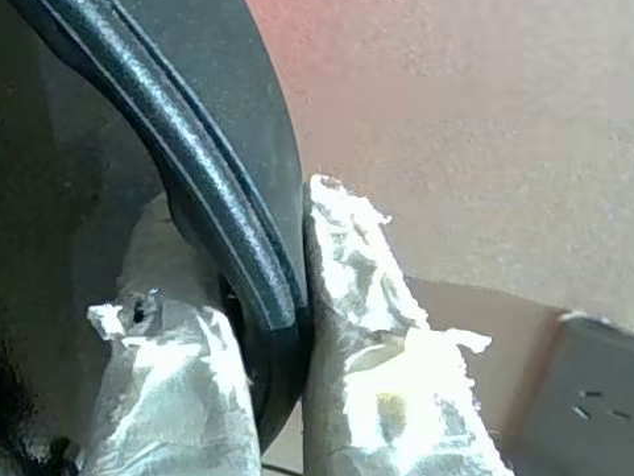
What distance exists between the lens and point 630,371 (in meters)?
0.398

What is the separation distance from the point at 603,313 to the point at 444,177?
0.092 m

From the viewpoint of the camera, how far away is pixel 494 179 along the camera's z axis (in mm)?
368

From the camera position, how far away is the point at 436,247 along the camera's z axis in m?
0.401

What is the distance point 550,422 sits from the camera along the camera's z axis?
0.437 meters

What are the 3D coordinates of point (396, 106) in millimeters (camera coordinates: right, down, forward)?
(31, -55, 364)

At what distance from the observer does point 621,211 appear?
1.164 ft

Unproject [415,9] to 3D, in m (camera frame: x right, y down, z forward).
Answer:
(0.036, -0.087, 0.335)

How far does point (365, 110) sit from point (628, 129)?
101mm

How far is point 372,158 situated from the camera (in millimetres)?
385

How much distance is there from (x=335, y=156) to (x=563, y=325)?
0.126 meters

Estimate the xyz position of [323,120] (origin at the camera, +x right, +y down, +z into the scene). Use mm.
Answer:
(1, -52, 382)

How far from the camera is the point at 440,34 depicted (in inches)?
13.29

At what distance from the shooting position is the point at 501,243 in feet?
1.269

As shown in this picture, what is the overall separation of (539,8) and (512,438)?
0.231 m

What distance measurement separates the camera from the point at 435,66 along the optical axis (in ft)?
1.136
